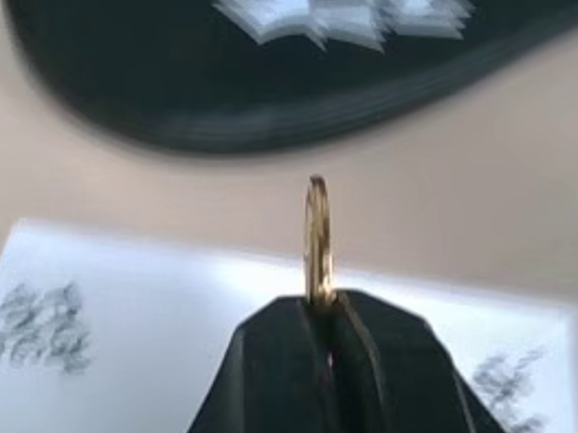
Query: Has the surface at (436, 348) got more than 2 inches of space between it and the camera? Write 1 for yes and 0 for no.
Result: 1
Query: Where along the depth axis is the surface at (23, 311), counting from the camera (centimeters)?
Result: Its depth is about 17.2 centimeters.
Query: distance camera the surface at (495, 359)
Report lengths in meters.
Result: Approximately 0.172 meters.
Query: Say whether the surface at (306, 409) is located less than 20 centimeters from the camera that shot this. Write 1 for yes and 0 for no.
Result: 1
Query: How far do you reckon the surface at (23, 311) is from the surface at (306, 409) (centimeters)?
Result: Looks like 11.6 centimeters.
